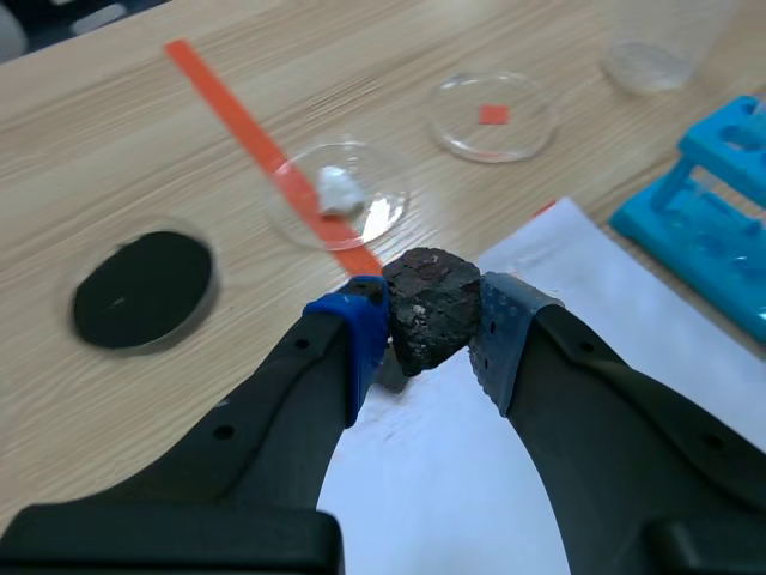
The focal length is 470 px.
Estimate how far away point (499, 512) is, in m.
0.20
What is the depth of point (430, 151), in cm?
32.0
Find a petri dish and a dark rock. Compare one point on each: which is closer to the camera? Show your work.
Petri dish: at (491, 116), depth: about 33.5 cm
Dark rock: at (435, 314), depth: about 11.9 cm
Compare the depths: 11.9 < 33.5
Answer: dark rock
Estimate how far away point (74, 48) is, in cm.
39.7
